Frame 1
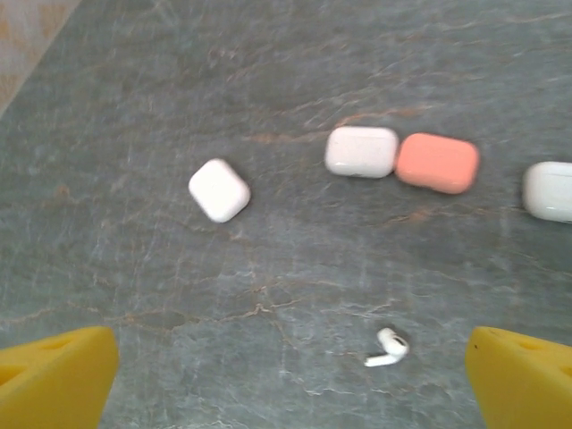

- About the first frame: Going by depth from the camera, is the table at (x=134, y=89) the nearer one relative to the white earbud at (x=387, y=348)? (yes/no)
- No
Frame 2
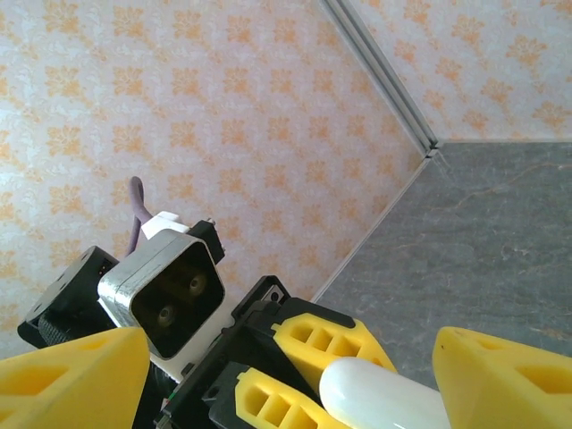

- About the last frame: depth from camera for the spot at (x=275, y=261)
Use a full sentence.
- The depth at the spot at (x=275, y=261) is 0.759 metres.
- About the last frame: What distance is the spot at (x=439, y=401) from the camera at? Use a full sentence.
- The camera is separated from the spot at (x=439, y=401) by 0.109 metres.
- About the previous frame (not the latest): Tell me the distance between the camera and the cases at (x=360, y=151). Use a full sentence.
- The z-distance from the camera to the cases at (x=360, y=151) is 0.295 metres.
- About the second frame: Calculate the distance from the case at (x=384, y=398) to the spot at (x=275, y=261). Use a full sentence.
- The estimated distance from the spot at (x=275, y=261) to the case at (x=384, y=398) is 0.647 metres.
